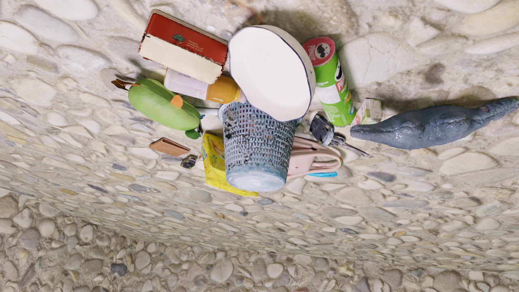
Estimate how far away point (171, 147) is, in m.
1.297
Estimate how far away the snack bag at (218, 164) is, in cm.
110.0
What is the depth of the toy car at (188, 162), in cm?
137.1
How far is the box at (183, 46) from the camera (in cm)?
75.6
